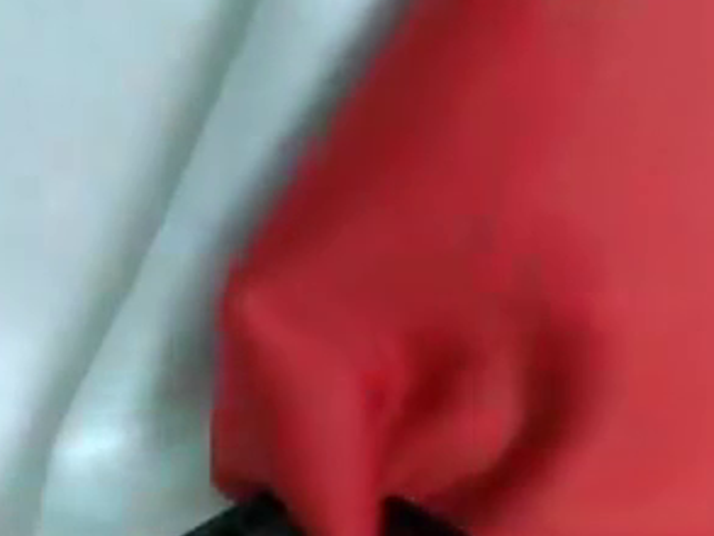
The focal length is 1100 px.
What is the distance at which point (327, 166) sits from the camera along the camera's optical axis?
12.9cm

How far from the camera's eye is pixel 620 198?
0.422 feet

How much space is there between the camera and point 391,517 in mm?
127

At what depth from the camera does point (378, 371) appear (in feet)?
0.424

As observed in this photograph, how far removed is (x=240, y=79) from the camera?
0.128 m

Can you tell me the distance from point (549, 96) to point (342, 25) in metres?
0.025

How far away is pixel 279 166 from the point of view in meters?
0.131

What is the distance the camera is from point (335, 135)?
12.9cm

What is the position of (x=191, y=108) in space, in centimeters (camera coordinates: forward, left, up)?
(13.5, 2.0, 1.9)

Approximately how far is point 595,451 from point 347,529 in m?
0.034

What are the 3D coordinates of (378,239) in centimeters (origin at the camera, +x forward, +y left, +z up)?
(12.8, -0.3, 0.3)

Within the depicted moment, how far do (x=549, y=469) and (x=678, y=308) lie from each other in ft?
0.083

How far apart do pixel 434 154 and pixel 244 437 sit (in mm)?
40

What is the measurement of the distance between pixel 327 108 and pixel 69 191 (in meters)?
0.034

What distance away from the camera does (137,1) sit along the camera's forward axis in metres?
0.133

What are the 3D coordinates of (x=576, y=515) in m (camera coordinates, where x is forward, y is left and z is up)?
(0.137, -0.028, -0.031)

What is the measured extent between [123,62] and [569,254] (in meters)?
0.057

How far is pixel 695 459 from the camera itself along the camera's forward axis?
137mm
